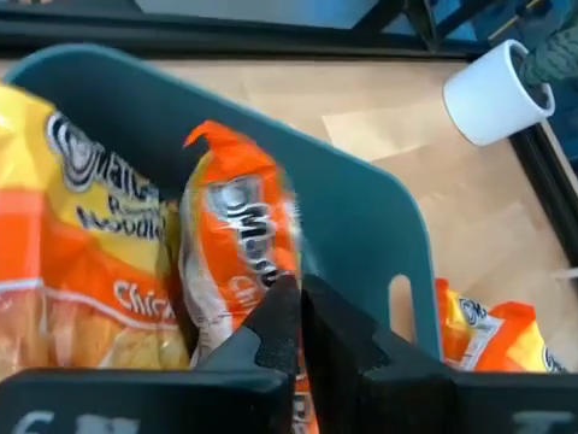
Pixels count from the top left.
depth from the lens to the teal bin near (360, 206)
23.6 centimeters.

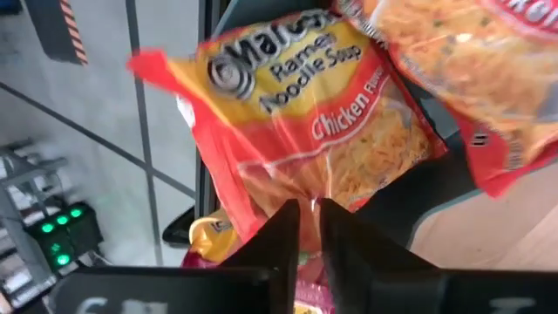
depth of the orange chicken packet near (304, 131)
13.0 centimeters.

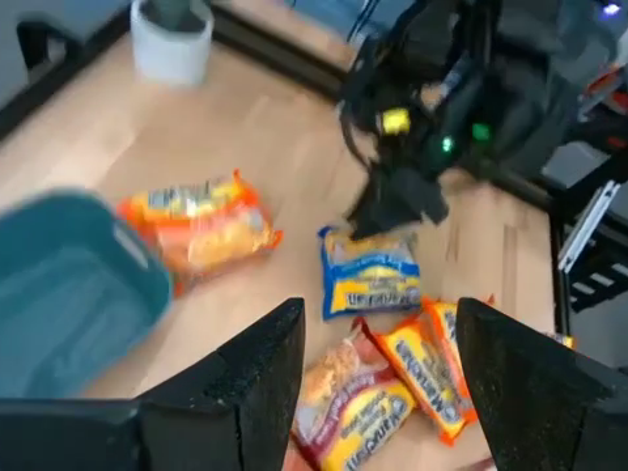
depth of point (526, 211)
70.2 centimeters.

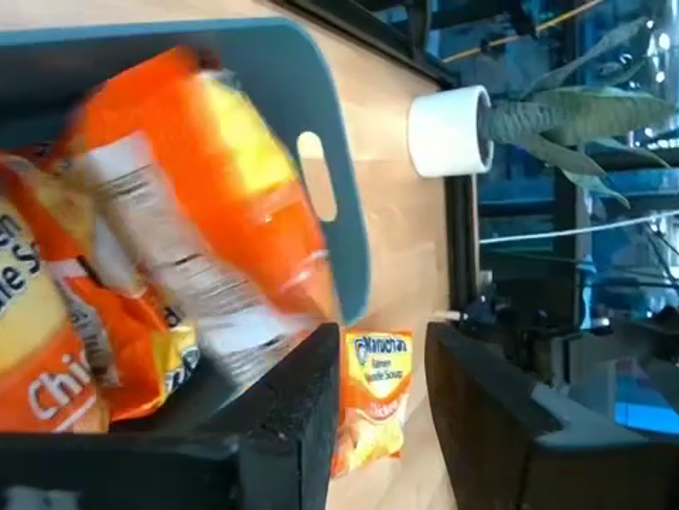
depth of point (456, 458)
8.4 centimeters.

